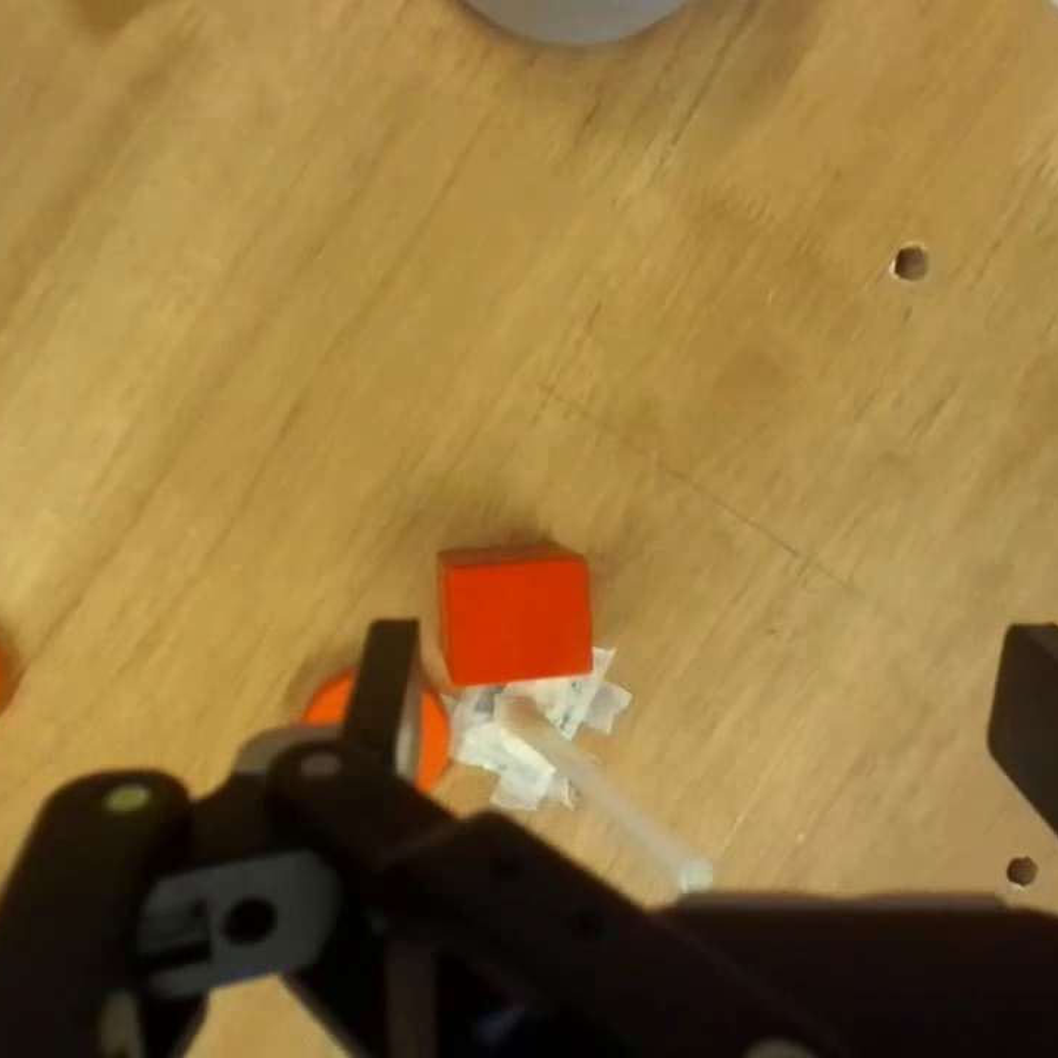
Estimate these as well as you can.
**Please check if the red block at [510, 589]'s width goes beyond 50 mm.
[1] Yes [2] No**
[2] No

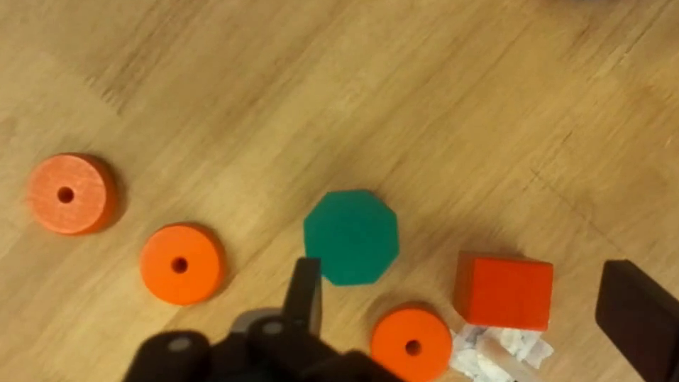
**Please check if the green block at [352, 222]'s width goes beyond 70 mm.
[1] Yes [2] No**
[2] No

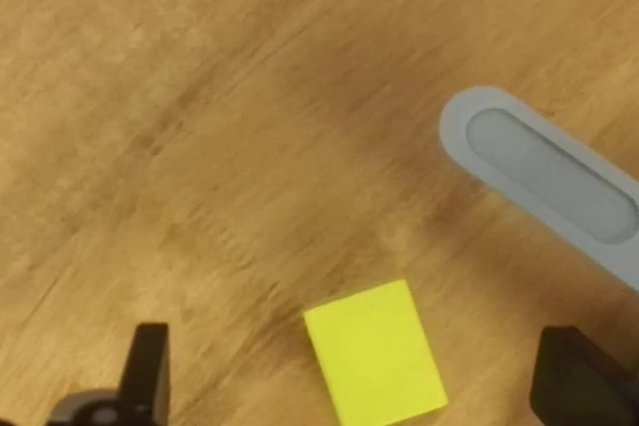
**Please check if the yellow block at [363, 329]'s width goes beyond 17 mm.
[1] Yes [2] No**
[1] Yes

